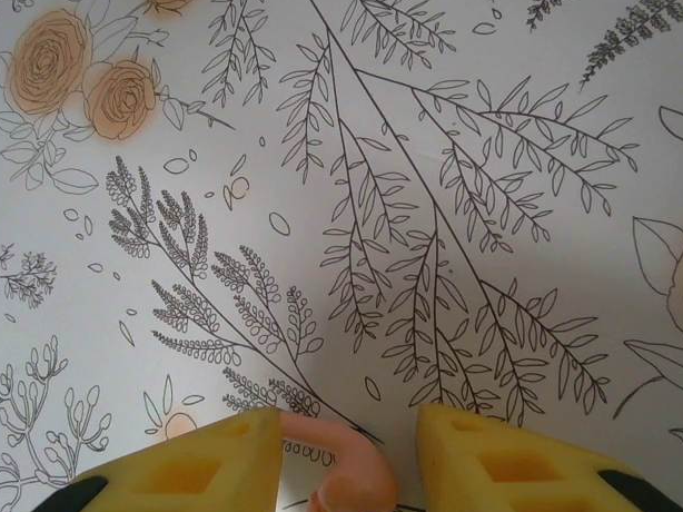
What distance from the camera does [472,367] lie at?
93 millimetres

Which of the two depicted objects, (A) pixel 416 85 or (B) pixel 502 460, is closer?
(B) pixel 502 460

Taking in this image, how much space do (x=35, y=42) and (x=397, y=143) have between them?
145 millimetres

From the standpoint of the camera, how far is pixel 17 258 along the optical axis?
0.146 metres

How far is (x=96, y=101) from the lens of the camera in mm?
143

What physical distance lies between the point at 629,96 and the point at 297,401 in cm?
10.0

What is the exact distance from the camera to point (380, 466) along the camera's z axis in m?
0.093

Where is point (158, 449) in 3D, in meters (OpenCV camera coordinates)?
(-0.031, 0.032, 0.072)

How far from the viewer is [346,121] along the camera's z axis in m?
0.112

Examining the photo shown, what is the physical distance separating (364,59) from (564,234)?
66 mm

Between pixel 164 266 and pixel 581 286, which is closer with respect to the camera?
pixel 581 286

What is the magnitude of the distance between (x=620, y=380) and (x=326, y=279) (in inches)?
2.59

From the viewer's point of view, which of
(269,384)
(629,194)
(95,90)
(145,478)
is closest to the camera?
(145,478)

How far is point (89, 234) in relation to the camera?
0.136 meters

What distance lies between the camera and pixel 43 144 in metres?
0.149

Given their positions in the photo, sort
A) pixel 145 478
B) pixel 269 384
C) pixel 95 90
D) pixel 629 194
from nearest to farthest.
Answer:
pixel 145 478 < pixel 629 194 < pixel 269 384 < pixel 95 90

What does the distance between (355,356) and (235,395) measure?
0.034 m

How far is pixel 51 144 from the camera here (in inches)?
5.81

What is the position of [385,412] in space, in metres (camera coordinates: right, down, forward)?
(0.010, 0.036, 0.098)

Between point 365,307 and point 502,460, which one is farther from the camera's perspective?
point 365,307

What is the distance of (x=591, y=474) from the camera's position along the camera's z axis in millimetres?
61

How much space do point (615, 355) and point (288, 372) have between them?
0.072 m

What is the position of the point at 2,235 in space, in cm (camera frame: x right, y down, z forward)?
(-11.7, -0.7, 14.9)
